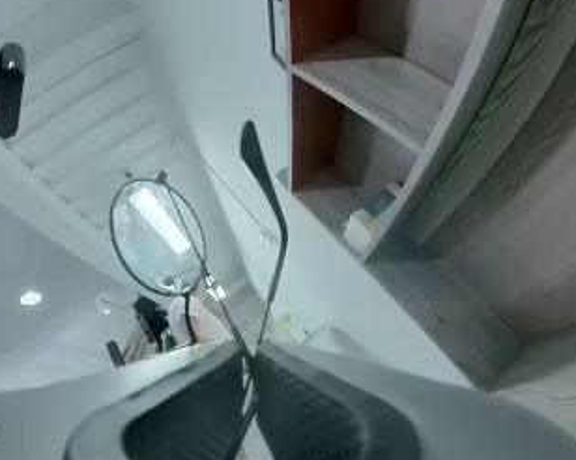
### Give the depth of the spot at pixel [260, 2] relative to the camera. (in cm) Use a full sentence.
The range from the camera to the spot at pixel [260, 2] is 47.0 cm.

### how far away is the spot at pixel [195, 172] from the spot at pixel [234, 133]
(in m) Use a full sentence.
The segment joining the spot at pixel [234, 133] and the spot at pixel [195, 172] has a length of 1.682 m.

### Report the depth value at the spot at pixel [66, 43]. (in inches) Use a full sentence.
Seen from the camera, the spot at pixel [66, 43] lies at a depth of 43.5 in.

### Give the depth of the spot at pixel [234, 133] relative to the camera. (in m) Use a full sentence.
From the lens, the spot at pixel [234, 133] is about 1.099 m away.

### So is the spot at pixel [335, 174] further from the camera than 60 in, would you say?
No.

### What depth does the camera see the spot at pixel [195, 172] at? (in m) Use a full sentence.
From where the picture was taken, the spot at pixel [195, 172] is about 2.623 m away.

